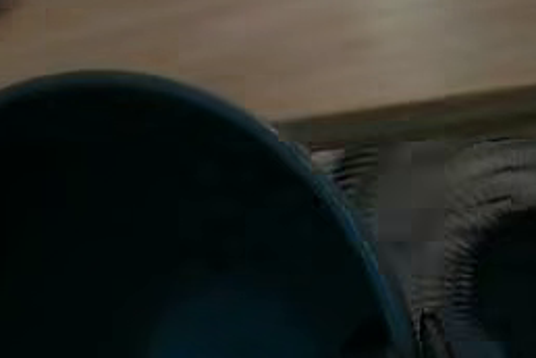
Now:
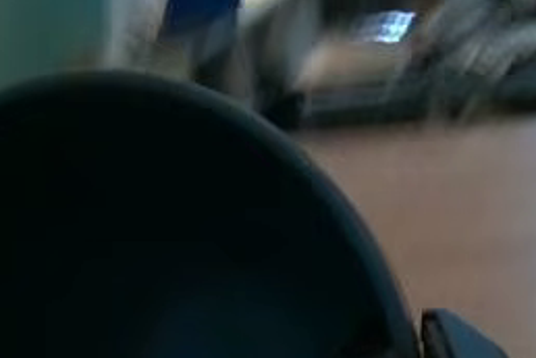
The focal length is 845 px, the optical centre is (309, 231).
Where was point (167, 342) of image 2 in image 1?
moved
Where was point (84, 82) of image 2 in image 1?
on the gripper
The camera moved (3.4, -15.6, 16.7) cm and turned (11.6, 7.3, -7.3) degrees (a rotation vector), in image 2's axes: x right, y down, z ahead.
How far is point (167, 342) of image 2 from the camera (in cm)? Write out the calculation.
In image 1: it moved, so can't triangulate
Depth ≈ 15.3 cm
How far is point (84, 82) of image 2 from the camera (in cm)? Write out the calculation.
In image 1: it moves with the camera, so can't triangulate
Depth ≈ 11.1 cm
